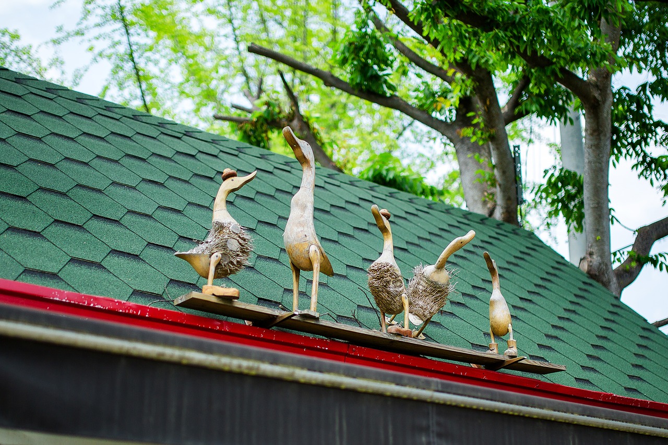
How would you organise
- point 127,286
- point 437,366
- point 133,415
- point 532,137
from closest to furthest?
point 133,415, point 127,286, point 437,366, point 532,137

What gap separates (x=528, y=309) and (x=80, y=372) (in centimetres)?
364

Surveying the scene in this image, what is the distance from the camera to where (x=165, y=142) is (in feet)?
13.9

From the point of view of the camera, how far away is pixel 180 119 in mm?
16688

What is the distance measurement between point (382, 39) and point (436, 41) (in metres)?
1.87

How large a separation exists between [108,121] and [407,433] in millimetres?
3183

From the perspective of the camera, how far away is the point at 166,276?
8.72 ft

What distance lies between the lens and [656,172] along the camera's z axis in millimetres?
6965

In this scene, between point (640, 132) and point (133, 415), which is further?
point (640, 132)

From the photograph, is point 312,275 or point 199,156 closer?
point 312,275

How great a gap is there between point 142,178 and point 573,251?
6167 millimetres

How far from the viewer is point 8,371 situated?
139cm

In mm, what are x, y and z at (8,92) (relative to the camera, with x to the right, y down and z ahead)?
(-2099, -837, 3787)

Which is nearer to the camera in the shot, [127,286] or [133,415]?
[133,415]

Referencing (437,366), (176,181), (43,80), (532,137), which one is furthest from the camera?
(532,137)

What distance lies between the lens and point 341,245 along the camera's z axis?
3.97 metres

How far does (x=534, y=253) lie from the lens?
5883 mm

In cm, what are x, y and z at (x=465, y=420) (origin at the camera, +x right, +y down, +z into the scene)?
(42, 64, 189)

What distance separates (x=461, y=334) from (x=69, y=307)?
2.30 metres

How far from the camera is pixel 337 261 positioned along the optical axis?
3.71 meters

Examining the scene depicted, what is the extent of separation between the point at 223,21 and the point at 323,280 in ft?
46.2

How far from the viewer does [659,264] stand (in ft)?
21.6

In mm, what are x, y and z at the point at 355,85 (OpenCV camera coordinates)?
(310, -1964, 8414)
